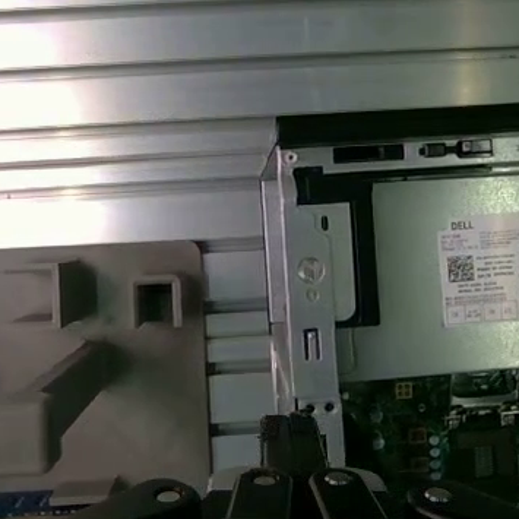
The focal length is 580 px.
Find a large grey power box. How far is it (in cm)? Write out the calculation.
Location: (516, 266)
Edge pixels: (493, 171), (508, 367)
Size in the image = sqrt((508 - 493)^2 + (367 - 171)^2) = 197 px
Physical size ≈ 7.7 cm
Depth = focal length * physical size / size in the image = 580 * 7.7 / 197 = 22.7 cm
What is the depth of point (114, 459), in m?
0.367
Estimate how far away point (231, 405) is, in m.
0.377
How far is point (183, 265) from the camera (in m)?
0.374
